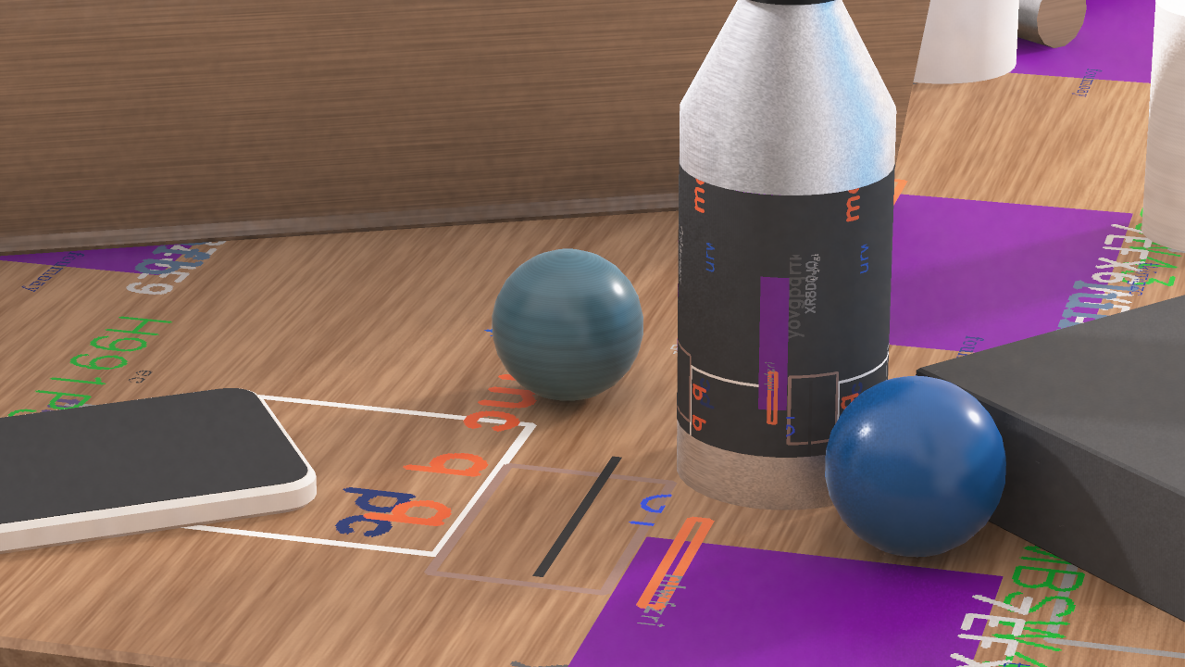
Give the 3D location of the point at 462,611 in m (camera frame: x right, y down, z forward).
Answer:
(-0.032, 0.068, 0.808)

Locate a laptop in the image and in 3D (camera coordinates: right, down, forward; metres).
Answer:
(355, 113), at (-0.074, -0.069, 1.031)

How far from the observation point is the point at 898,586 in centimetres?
82.0

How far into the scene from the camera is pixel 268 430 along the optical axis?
893 millimetres

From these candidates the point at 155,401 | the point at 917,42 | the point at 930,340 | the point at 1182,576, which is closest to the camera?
the point at 1182,576

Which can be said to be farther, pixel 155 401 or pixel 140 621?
pixel 155 401

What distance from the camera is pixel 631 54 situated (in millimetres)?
1033

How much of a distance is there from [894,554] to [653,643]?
75mm

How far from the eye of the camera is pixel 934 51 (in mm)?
1217

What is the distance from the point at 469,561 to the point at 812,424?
0.097 m

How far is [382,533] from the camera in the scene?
851mm

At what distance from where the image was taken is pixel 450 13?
1007 millimetres

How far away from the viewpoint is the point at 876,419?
817 mm

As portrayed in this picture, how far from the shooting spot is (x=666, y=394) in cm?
93.9

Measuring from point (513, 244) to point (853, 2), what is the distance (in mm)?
133

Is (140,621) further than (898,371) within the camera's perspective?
No

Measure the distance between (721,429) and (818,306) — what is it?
4.4 cm

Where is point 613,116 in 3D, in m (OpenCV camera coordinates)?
(0.007, -0.069, 1.052)
